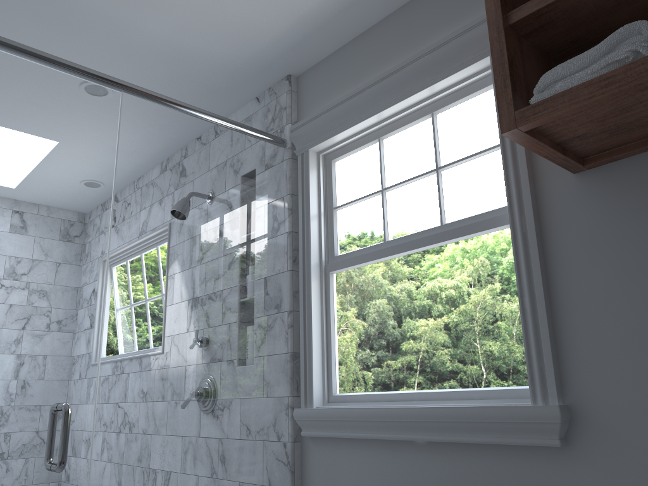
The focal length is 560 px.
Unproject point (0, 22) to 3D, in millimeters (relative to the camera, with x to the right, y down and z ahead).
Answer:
(-1213, -826, 2103)

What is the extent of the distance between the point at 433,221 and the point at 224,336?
10.7 m

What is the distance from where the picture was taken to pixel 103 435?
197 inches

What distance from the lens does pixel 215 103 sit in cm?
270

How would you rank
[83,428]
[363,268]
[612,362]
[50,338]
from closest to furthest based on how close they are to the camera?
1. [612,362]
2. [83,428]
3. [50,338]
4. [363,268]

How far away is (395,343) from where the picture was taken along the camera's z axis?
46.2 ft

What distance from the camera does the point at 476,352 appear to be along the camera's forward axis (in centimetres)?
1337

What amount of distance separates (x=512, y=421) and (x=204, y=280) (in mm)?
4549

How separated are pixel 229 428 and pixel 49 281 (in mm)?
2758

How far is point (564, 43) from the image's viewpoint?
1.36m

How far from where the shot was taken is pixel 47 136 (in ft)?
19.2

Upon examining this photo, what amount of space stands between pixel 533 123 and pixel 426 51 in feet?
2.59

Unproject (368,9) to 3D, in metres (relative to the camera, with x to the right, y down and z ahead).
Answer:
(0.17, -0.87, 2.08)

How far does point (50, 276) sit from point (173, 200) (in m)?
1.53

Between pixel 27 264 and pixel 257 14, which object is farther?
pixel 27 264

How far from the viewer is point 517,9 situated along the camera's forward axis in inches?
50.5

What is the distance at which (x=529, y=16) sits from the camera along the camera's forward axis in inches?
49.7

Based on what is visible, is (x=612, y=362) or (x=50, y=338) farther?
(x=50, y=338)

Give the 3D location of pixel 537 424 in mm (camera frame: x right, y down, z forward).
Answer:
(528, 449, 1386)

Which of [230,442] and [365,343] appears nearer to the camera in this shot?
[230,442]

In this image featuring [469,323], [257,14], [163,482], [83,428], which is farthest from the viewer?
[469,323]

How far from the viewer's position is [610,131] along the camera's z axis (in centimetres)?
128

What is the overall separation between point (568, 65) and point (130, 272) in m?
5.64
